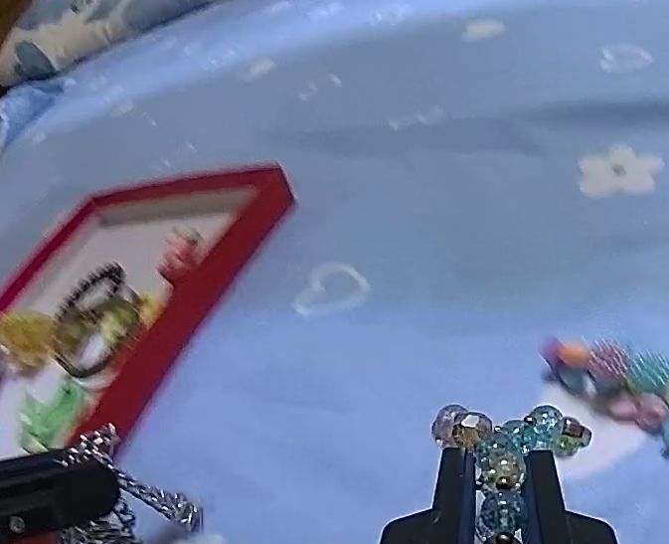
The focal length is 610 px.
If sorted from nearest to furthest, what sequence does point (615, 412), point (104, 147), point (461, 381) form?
point (615, 412) → point (461, 381) → point (104, 147)

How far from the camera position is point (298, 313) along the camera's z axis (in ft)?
0.94

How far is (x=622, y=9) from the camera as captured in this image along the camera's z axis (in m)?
0.42

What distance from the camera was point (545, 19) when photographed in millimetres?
446

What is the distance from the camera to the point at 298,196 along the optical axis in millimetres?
375

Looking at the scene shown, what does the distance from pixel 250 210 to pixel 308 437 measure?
153 millimetres

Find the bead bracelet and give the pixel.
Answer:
(612, 393)

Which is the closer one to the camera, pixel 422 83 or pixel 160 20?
pixel 422 83

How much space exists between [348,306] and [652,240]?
13.5cm

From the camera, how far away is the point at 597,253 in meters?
0.23

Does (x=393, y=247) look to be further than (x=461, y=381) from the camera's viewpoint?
Yes

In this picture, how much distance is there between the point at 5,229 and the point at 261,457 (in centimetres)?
56.4

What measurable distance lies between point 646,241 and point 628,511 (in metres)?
0.12

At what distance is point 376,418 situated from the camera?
0.22 metres

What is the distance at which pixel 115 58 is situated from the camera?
109.9cm

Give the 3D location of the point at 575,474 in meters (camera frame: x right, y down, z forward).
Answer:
(0.069, 0.060, 0.163)

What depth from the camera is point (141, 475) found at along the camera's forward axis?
0.25 m

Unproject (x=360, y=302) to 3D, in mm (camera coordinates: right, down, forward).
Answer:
(12, 14, 274)
